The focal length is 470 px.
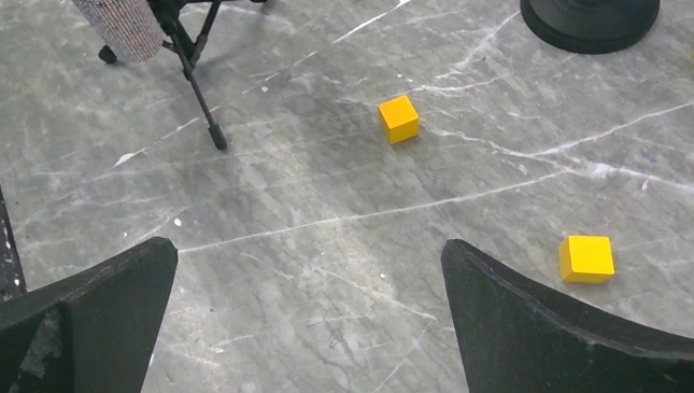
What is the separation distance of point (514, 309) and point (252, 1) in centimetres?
45.0

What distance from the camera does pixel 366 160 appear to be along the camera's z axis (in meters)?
0.383

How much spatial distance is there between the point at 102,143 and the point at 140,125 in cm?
3.8

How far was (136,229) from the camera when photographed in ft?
1.243

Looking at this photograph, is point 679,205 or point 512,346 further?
point 679,205

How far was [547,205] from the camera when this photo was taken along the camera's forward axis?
35.2cm

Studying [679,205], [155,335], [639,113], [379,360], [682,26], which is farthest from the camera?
[682,26]

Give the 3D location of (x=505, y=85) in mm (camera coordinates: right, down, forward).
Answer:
(132, -93, 398)

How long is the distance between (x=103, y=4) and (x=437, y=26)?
283 mm

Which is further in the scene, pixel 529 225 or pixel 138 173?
pixel 138 173

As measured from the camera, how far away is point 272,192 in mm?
380

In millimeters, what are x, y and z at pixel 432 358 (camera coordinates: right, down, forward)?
(56, 108, 317)

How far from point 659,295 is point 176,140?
1.276 feet

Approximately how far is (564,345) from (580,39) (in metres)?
0.386

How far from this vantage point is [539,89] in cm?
39.3

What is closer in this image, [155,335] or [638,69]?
[155,335]

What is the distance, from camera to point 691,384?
51 mm

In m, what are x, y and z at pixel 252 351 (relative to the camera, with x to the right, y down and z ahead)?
(-0.068, 0.110, 0.330)

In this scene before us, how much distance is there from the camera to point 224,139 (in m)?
0.403

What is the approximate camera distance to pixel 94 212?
39.0 cm

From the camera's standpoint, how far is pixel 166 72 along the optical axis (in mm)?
445

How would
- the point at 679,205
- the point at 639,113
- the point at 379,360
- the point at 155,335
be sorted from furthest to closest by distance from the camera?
the point at 639,113
the point at 679,205
the point at 379,360
the point at 155,335

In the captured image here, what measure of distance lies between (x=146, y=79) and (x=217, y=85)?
0.076 m
